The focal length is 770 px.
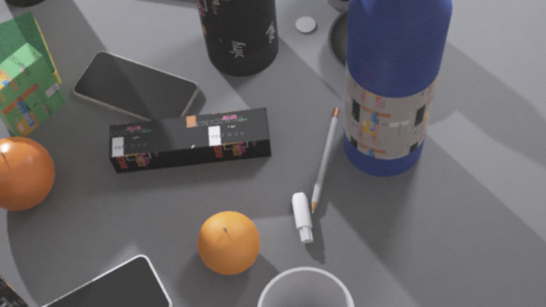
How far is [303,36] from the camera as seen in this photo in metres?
0.947

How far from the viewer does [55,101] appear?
0.902 meters

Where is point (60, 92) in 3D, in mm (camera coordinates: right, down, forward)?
(-249, -72, 899)

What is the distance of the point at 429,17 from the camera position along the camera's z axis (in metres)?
0.635

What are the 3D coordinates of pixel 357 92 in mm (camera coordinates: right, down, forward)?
(80, -57, 733)

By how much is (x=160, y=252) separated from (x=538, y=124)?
43.9cm

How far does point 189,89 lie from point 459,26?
0.336 m

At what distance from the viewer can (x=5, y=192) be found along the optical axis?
0.796 metres

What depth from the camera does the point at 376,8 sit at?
0.635 meters

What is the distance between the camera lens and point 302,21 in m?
0.955

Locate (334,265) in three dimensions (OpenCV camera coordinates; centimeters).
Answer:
(6.4, 11.5, 79.8)

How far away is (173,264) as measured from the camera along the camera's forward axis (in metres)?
0.808

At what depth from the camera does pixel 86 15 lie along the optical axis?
3.230ft

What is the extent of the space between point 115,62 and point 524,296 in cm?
53.3

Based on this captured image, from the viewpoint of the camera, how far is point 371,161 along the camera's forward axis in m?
0.821
